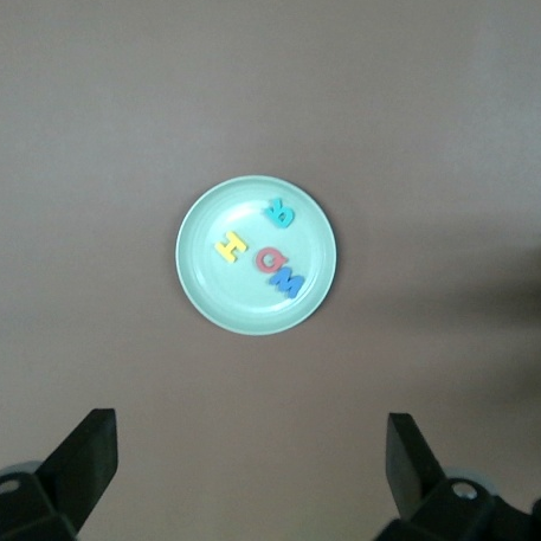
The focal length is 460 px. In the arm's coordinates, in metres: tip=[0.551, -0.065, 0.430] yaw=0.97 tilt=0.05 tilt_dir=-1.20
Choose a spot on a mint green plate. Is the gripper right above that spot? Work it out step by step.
Mint green plate: pixel (206, 292)
Spot straight below the gripper: (283, 267)
Offset right in the picture: about -0.100 m
Offset up in the picture: about -0.031 m
Picture right, in the arm's axes = (cos(yaw), sin(yaw)) = (cos(0.97), sin(0.97)) = (0.565, 0.825)
Picture up, in the arm's axes = (-sin(yaw), cos(yaw)) = (-0.825, 0.565)
Move = offset right * picture right + offset up * picture up = -0.100 * (0.565, 0.825) + (-0.031) * (-0.825, 0.565) = (-0.031, -0.100) m
New position = tip + move = (0.551, -0.065) + (-0.031, -0.100) = (0.520, -0.165) m
Distance to move = sqrt((-0.031)^2 + (-0.100)^2) = 0.105 m
Lined up (within 0.02 m)? 0.105 >= 0.02, so no
